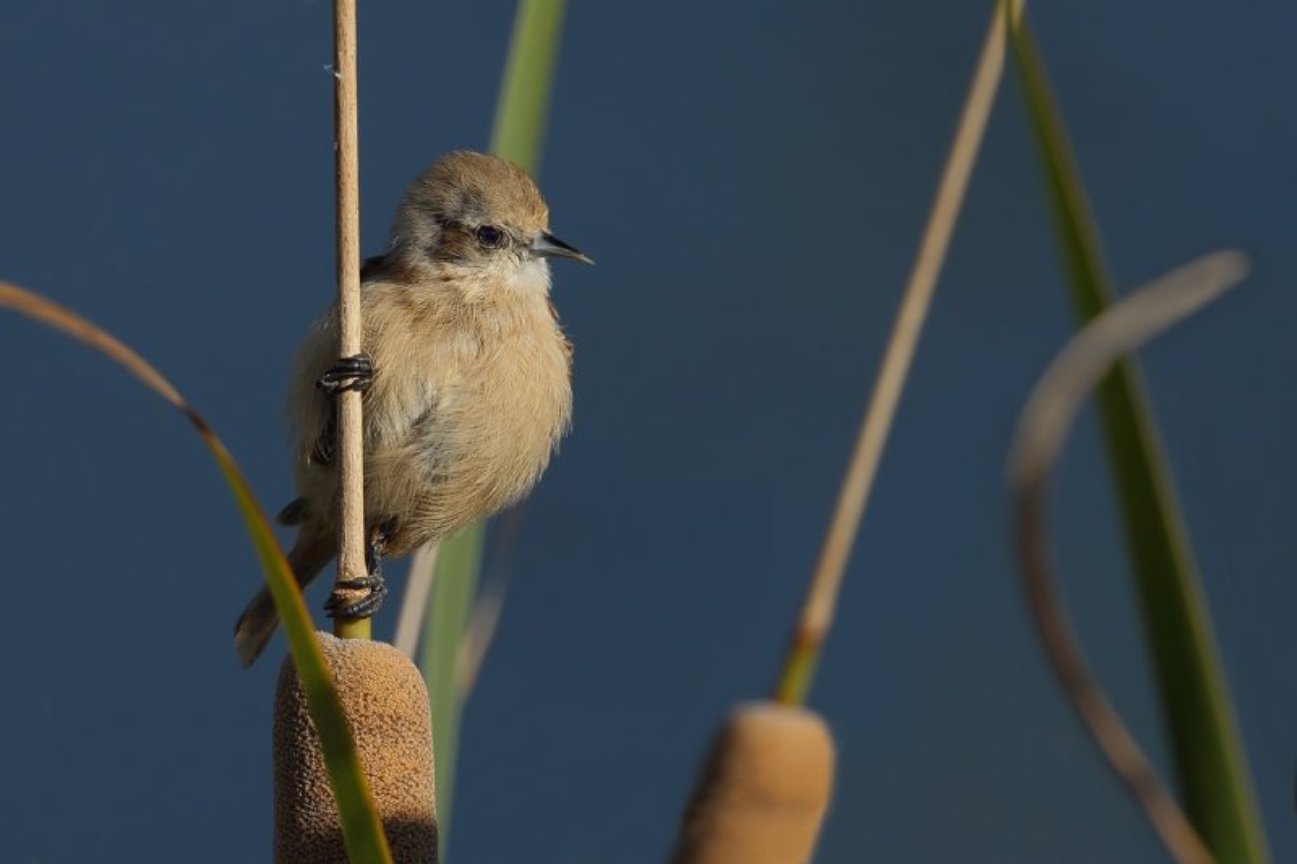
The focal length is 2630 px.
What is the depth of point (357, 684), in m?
0.452
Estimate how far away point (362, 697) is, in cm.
45.0
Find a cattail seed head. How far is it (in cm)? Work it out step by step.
Location: (378, 746)
Endpoints: (341, 863), (372, 642)
Apparent span = sqrt((372 - 341)**2 + (863 - 642)**2) = 223 px
Physical span ~ 3.8 cm
Distance from the camera = focal length * physical span / apparent span = 2630 * 3.8 / 223 = 44.8 cm
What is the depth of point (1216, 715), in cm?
40.9
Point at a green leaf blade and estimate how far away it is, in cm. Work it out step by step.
Location: (1153, 522)
Endpoints: (1004, 4), (1237, 859)
Apparent span = sqrt((1237 - 1004)**2 + (859 - 4)**2) = 886 px
Physical span ~ 14.2 cm
Distance from the camera = focal length * physical span / apparent span = 2630 * 14.2 / 886 = 42.2 cm
